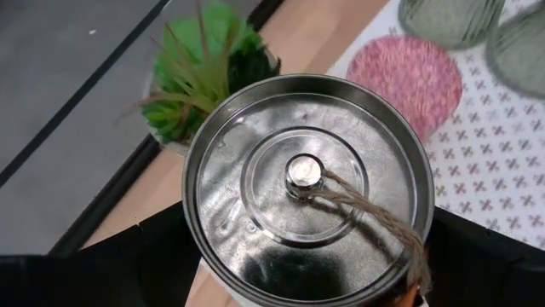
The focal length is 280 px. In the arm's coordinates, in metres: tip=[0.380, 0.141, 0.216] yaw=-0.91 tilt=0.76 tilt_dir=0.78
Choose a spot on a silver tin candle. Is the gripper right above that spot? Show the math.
Silver tin candle: at (309, 185)
Spot straight below the gripper: (300, 204)
Offset right in the picture ≈ 0.003 m
Offset up in the picture ≈ -0.001 m
Picture right, in the arm's axes = (cos(yaw), sin(yaw)) = (cos(-0.91), sin(-0.91)) = (0.614, -0.790)
Picture up, in the arm's axes = (-sin(yaw), cos(yaw)) = (0.790, 0.614)
Move = offset right × picture right + offset up × picture up = 0.003 × (0.614, -0.790) + (-0.001) × (0.790, 0.614) = (0.001, -0.003) m
New position = tip + move = (0.380, 0.141) + (0.001, -0.003) = (0.381, 0.138) m
Distance to move = √(0.001² + (-0.003)²) = 0.003 m
Lined up (within 0.02 m)? 0.003 < 0.02, so yes
